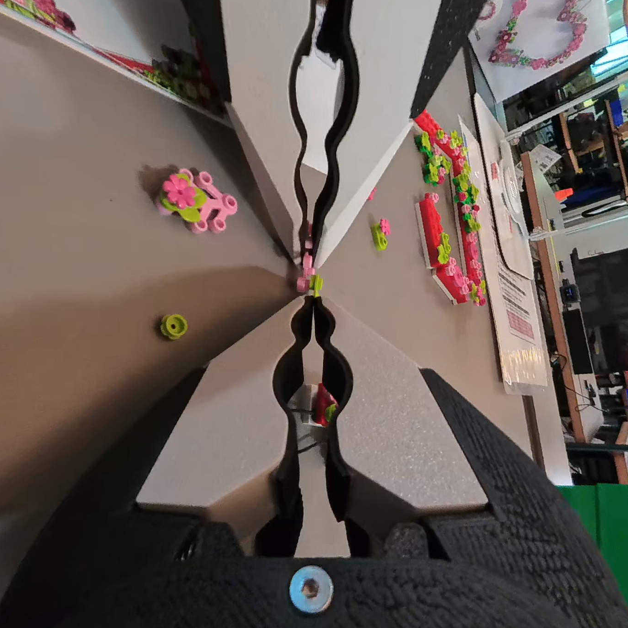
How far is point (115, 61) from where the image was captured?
0.118 metres

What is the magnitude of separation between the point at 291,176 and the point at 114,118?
0.183 ft

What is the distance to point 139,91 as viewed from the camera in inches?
4.83

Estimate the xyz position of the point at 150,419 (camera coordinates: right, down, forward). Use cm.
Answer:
(-3.6, 2.4, 8.1)

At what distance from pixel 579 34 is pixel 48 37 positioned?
0.625m

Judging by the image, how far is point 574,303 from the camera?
1539 mm

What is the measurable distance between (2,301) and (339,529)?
139mm

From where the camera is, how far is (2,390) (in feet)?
0.266

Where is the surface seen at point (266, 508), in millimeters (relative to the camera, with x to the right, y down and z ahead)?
(-9, 38, 70)

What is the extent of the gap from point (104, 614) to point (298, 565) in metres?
0.026

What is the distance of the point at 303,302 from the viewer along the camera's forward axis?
12.6cm

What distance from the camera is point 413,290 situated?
245mm

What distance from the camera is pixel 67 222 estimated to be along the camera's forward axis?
98 millimetres

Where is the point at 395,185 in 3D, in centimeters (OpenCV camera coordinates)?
(5.5, -8.6, 25.6)

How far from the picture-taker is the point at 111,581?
52mm

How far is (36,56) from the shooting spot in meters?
0.102
